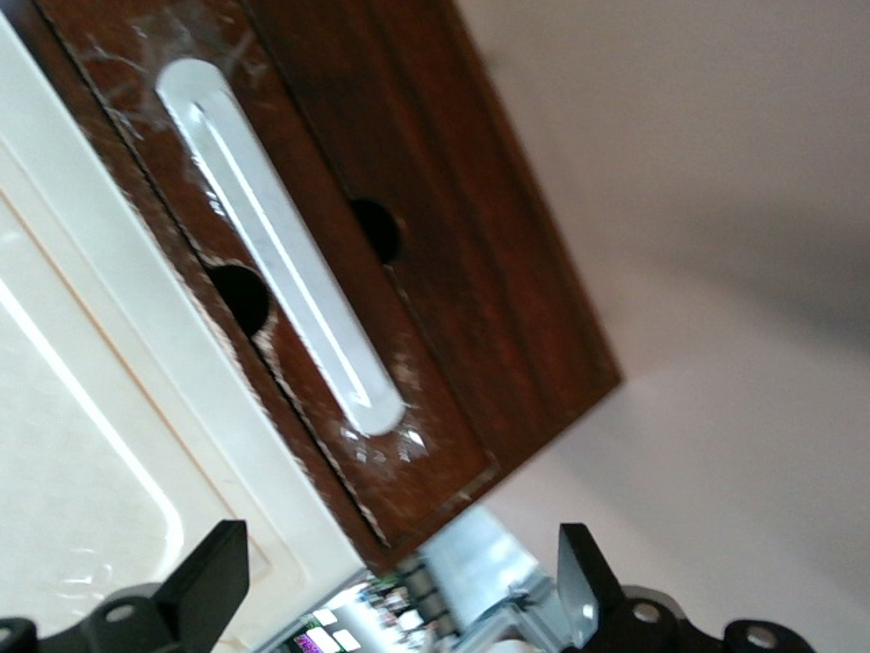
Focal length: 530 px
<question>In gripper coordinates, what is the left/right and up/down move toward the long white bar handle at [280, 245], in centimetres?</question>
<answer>Left 6.2cm, then up 7.9cm.</answer>
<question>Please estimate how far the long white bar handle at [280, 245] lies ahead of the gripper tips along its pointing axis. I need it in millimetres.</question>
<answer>About 101mm.</answer>
